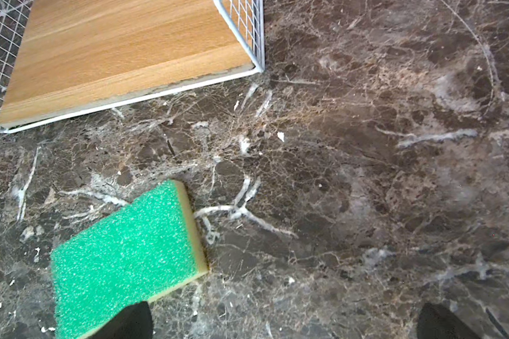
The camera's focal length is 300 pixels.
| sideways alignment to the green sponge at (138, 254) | 10.2 cm to the left |
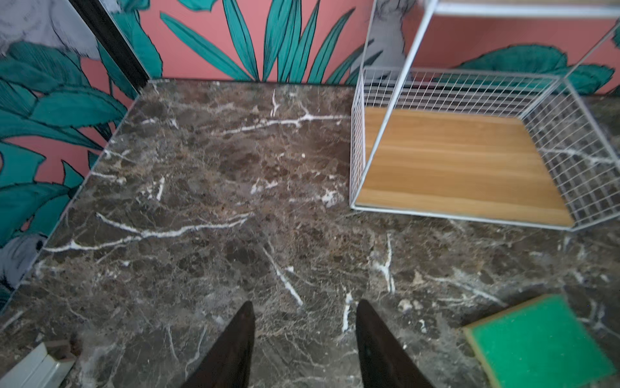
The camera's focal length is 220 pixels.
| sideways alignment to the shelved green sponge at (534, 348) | 24.2 cm to the right |
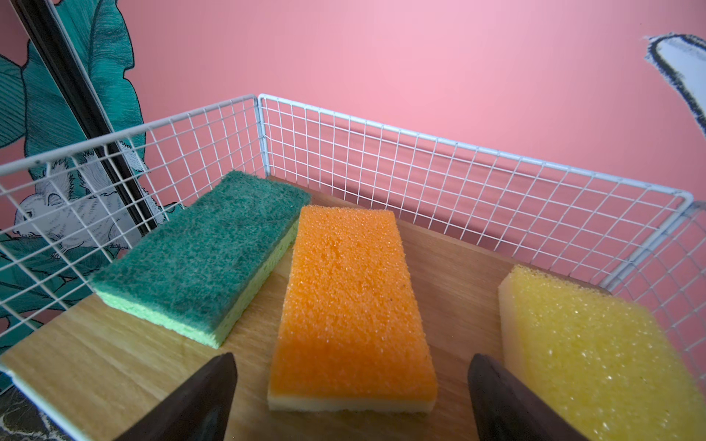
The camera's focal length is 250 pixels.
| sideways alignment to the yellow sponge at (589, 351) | 11.0 cm to the right |
